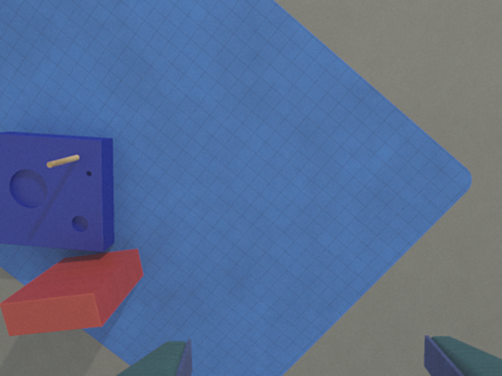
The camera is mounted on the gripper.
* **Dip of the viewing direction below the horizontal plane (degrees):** 77°
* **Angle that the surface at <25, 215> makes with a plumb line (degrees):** 90°
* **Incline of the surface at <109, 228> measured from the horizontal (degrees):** 90°
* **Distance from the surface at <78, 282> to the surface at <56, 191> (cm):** 8 cm
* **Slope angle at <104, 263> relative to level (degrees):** 90°
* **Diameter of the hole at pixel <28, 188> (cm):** 3 cm
